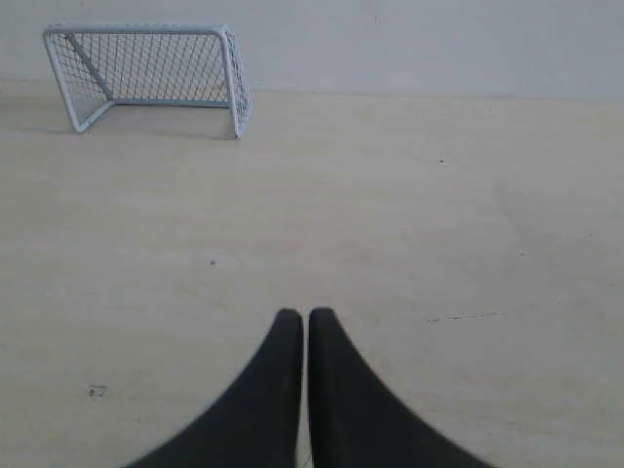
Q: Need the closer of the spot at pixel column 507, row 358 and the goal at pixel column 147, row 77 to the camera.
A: the spot at pixel column 507, row 358
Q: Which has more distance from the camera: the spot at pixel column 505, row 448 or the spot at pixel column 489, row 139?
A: the spot at pixel column 489, row 139
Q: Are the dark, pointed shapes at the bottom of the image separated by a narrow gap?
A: Yes, a narrow gap separates the two dark shapes.
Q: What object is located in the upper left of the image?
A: A small goal with a net
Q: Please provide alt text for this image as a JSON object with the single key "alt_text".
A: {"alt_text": "A pale, mostly empty surface with a few dark marks, a small netted goal at the upper left, and two dark gripper fingers at the bottom."}
